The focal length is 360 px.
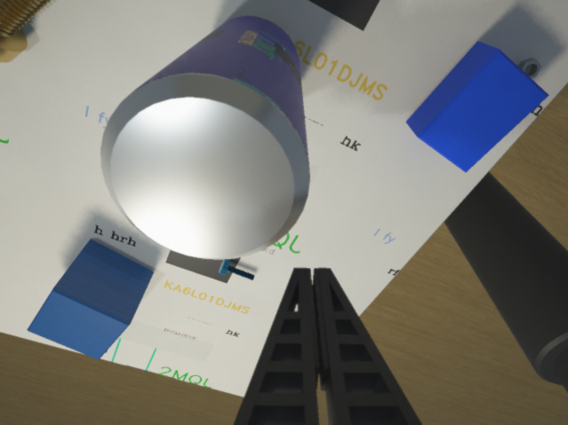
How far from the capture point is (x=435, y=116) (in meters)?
0.189

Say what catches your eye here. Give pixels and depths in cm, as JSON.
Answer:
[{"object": "bolt", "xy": [234, 270], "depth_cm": 27.5}, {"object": "cube", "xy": [92, 301], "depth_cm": 23.7}, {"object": "can", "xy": [214, 145], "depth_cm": 8.2}, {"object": "block", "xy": [476, 106], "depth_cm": 18.4}, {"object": "nut", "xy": [534, 67], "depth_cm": 19.5}]

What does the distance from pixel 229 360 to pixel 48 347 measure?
4.491ft

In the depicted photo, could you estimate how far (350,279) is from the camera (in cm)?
28.8

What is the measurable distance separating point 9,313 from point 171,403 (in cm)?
148.3

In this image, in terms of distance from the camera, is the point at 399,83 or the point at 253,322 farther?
the point at 253,322

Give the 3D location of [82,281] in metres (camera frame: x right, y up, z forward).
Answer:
(-0.135, -0.047, 0.242)

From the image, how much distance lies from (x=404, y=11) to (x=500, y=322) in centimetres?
135.8

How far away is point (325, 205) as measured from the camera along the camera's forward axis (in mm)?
250

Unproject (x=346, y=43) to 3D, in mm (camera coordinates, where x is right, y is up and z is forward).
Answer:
(33, 91, 192)

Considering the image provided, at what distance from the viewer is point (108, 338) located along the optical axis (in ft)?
0.825

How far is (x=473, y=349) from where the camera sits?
1331 mm

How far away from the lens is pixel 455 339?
1.302 metres

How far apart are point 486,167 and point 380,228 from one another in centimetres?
7.8

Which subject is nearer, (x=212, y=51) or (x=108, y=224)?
(x=212, y=51)

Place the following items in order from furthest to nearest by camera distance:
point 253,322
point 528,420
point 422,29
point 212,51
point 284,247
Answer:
point 528,420, point 253,322, point 284,247, point 422,29, point 212,51

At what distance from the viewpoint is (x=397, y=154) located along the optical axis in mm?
228

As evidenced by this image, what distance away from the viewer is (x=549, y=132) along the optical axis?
86.5cm
